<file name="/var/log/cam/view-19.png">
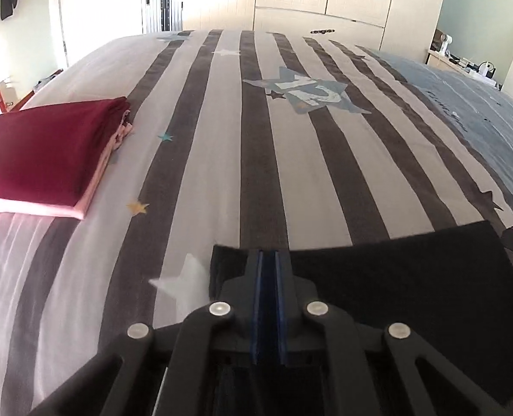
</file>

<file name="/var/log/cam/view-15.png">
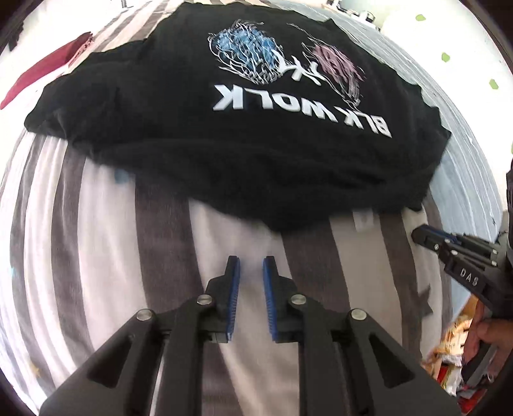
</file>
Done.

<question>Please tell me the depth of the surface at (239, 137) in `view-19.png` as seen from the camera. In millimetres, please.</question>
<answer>314 millimeters</answer>
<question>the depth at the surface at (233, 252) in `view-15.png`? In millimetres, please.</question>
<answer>124 millimeters</answer>
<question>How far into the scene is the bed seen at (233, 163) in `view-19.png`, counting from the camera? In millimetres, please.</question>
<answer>281 millimeters</answer>
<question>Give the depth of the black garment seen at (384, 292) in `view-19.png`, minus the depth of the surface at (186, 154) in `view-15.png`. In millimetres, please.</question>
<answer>28 millimeters</answer>
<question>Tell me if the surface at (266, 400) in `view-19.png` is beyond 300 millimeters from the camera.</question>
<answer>no</answer>
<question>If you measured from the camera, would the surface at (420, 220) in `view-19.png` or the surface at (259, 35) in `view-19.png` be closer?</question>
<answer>the surface at (420, 220) in `view-19.png`</answer>
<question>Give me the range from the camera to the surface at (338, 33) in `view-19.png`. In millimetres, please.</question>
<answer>1193 millimeters</answer>
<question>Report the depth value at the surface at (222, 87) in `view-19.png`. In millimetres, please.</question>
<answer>405 millimeters</answer>
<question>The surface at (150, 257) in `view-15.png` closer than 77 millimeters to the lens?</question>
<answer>no</answer>
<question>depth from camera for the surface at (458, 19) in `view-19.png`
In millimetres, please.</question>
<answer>1050 millimeters</answer>
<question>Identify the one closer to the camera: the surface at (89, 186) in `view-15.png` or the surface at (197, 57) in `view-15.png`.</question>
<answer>the surface at (89, 186) in `view-15.png`</answer>
